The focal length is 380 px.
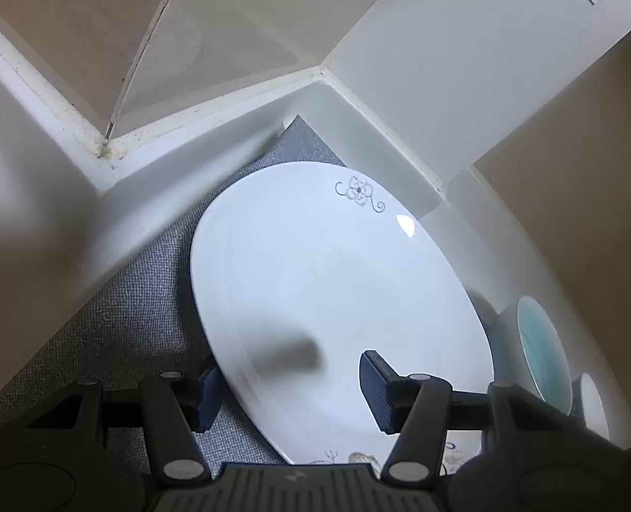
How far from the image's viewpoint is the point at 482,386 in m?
0.237

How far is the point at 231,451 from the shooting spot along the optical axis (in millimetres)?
146

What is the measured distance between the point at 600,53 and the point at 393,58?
0.170 metres

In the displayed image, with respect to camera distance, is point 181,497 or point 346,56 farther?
point 346,56

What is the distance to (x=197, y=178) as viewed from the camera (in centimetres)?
20.2

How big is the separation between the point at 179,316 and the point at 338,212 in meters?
0.130

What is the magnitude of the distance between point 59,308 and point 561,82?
1.140ft

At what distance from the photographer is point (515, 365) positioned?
263 mm

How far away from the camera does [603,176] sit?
36.9 centimetres

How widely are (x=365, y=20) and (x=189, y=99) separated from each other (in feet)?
0.591

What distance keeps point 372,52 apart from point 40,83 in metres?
0.239

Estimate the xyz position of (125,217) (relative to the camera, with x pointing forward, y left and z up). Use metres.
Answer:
(0.159, 0.086, 0.018)

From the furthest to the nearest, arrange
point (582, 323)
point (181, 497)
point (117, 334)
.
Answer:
point (582, 323) > point (117, 334) > point (181, 497)

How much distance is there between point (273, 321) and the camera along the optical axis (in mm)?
183

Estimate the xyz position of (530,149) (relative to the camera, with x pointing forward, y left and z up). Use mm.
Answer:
(394, -256, 127)

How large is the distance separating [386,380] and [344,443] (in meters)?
0.077

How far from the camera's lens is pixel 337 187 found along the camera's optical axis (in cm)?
25.3

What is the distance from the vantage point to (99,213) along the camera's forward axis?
13.1 centimetres

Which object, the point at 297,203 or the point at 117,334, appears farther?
the point at 297,203

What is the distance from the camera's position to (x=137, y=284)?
15.1 cm

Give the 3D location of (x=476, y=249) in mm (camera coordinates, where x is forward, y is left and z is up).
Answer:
(442, -196, 9)

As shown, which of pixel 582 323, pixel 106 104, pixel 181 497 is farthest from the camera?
pixel 582 323

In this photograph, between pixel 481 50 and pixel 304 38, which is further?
pixel 481 50
